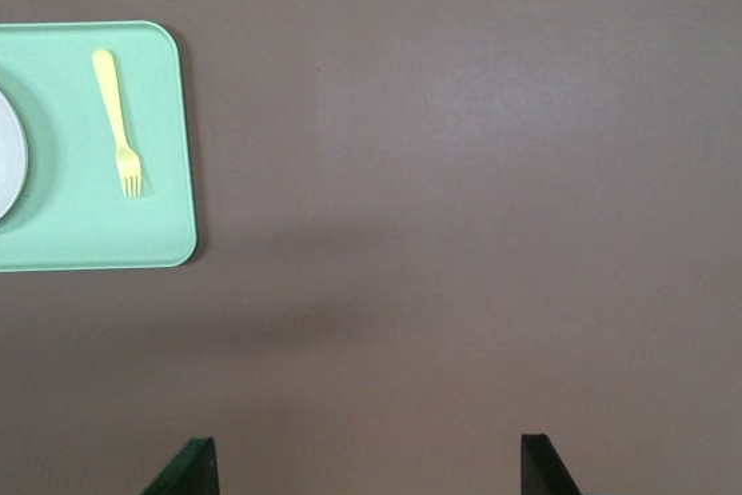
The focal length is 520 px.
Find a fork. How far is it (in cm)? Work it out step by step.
Position in the image: (128, 166)
Opposite edges: (101, 48), (135, 196)
Apparent span = √((135 - 101)² + (196 - 48)²) = 152 px
Physical span ≈ 16.1 cm
Depth = focal length · physical span / apparent span = 520 · 16.1 / 152 = 55.1 cm
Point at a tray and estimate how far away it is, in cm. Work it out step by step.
Position in the image: (72, 220)
Opposite edges: (79, 23), (85, 268)
Apparent span = √((85 - 79)² + (268 - 23)²) = 245 px
Physical span ≈ 26.8 cm
Depth = focal length · physical span / apparent span = 520 · 26.8 / 245 = 56.9 cm
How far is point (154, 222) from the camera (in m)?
0.588
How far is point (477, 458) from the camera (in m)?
0.649
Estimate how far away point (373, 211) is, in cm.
58.8
